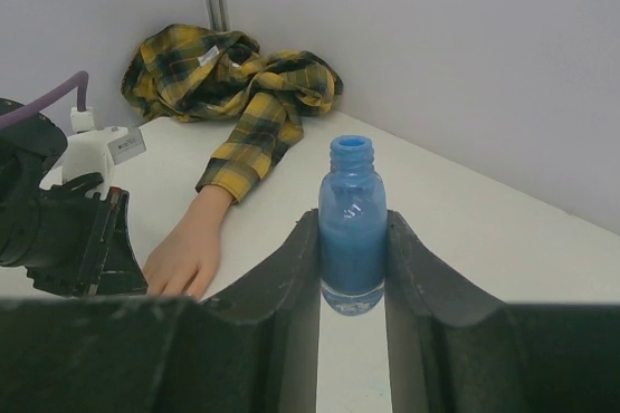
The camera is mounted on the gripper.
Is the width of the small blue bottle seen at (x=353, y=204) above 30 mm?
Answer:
nope
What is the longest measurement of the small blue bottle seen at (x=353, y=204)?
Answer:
Best guess, 53 mm.
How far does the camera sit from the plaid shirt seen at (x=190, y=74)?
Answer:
I'd estimate 793 mm.
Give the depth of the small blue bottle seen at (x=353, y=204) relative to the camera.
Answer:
120 mm or so.
